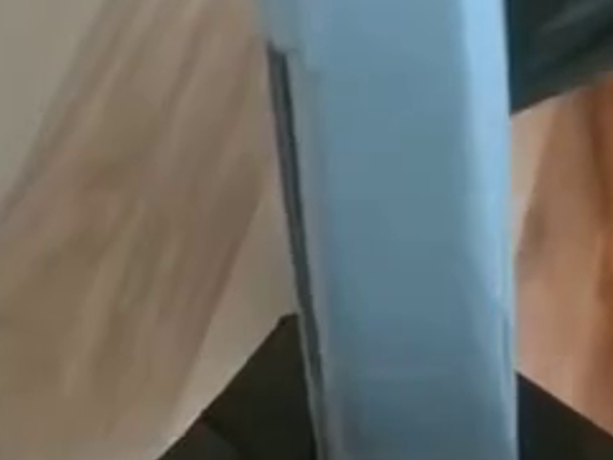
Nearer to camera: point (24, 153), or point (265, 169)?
point (24, 153)
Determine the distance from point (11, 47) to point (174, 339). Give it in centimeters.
5.9
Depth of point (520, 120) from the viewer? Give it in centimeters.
23.1
